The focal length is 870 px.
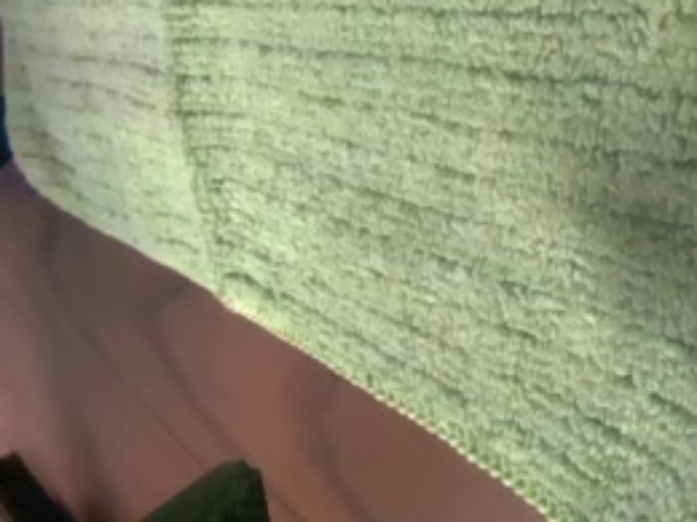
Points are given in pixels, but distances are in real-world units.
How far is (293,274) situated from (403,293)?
0.04 m

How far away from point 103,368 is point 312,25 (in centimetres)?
22.9

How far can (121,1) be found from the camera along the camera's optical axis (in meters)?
0.22

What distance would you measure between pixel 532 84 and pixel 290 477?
14.1 centimetres

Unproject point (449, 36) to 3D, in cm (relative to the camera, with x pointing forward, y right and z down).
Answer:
(11.5, 1.4, -3.0)

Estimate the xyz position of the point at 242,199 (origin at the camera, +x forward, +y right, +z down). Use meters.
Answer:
(0.185, -0.020, -0.013)

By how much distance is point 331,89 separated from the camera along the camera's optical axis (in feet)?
0.47

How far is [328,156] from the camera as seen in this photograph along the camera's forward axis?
5.98 inches

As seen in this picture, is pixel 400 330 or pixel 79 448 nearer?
pixel 400 330

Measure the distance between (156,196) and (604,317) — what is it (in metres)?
0.14

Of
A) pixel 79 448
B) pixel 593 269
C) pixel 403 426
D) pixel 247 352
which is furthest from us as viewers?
pixel 79 448

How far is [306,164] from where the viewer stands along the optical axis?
15.8cm

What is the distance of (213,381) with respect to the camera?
0.24 metres

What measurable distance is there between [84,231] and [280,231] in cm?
15.3

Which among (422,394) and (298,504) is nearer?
(422,394)

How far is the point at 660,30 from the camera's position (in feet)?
0.28

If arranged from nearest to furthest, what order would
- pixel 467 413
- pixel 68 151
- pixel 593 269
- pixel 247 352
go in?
pixel 593 269, pixel 467 413, pixel 247 352, pixel 68 151

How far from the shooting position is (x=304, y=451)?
207mm

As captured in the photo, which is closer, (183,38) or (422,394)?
(422,394)

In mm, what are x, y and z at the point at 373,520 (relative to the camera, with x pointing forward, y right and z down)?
(186, 6, 53)

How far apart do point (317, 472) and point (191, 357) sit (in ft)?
0.22

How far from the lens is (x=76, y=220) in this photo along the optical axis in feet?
1.03

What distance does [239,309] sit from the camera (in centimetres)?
20.1
